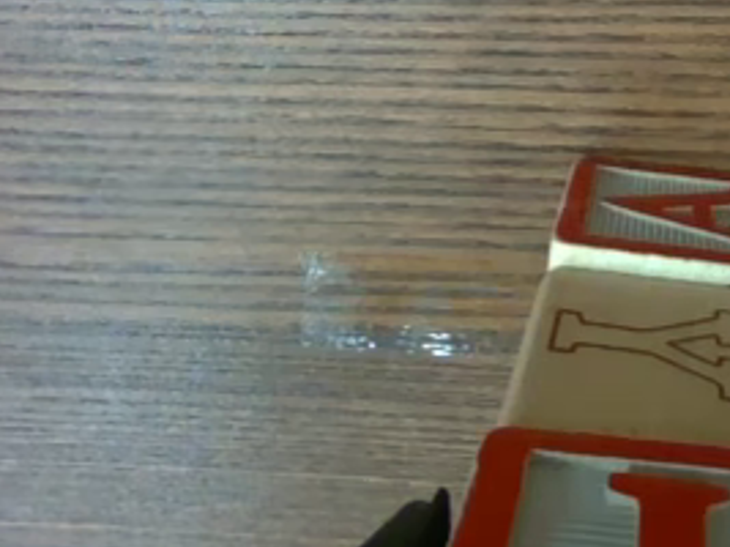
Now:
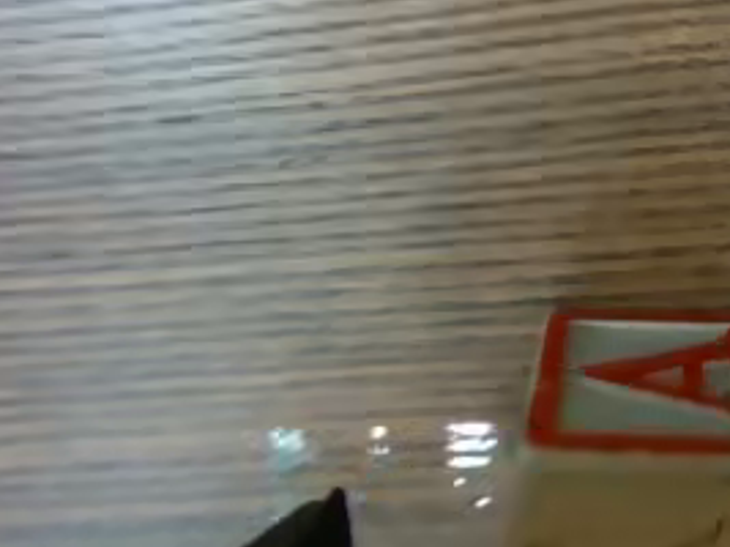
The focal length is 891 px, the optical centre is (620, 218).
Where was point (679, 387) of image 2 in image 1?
[690, 218]
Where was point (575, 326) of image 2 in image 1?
[601, 169]
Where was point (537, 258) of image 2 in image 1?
[573, 108]
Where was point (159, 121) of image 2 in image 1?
out of view
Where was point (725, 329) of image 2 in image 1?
out of view
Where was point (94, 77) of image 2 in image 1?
out of view
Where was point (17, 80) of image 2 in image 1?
out of view
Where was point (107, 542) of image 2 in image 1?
[146, 343]
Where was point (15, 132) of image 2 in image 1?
out of view
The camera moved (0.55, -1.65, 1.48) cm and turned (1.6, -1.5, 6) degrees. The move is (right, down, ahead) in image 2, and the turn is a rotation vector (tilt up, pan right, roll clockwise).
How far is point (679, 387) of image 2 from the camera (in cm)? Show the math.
In image 1: (690, 218)
Lens distortion: small
With the camera's turn undone = (690, 218) rotated by (-1.6, 1.5, -6) degrees = (714, 234)
Parallax in y = 234 - 387 = -153 px
Pixels from centre = 234 - 218 = 16 px
Depth = (focal length × move down - pixels from centre × move ahead) / parallax = (891 × (-1.65) - 16 × 1.48) / (-153) = (-1470.15 - 23.68) / (-153) = -1493.83 / (-153) = 9.8 cm
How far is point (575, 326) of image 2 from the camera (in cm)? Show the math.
In image 1: (601, 169)
Lens distortion: small
With the camera's turn undone = (601, 169) rotated by (-1.6, 1.5, -6) degrees = (621, 195)
Parallax in y = 195 - 326 = -131 px
Pixels from centre = 195 - 218 = -23 px
Depth = (focal length × move down - pixels from centre × move ahead) / parallax = (891 × (-1.65) - (-23) × 1.48) / (-131) = (-1470.15 - (-34.04)) / (-131) = -1436.11 / (-131) = 11.0 cm
